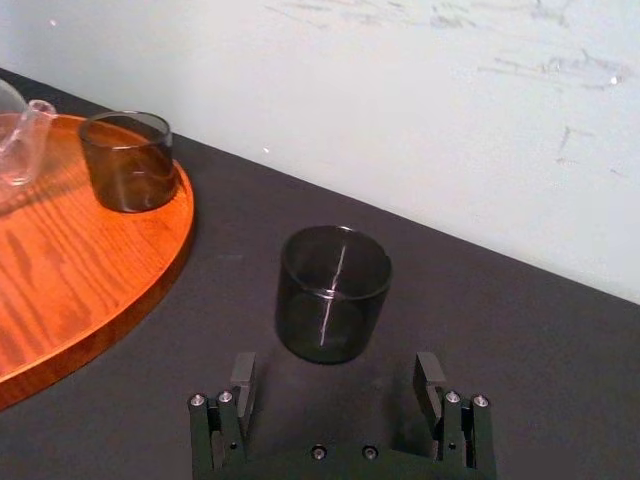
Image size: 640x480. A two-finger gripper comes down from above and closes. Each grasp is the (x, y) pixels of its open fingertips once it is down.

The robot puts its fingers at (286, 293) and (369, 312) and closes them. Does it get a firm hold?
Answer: No

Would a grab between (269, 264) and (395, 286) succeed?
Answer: Yes

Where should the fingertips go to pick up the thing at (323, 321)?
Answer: [[263, 277], [398, 306]]

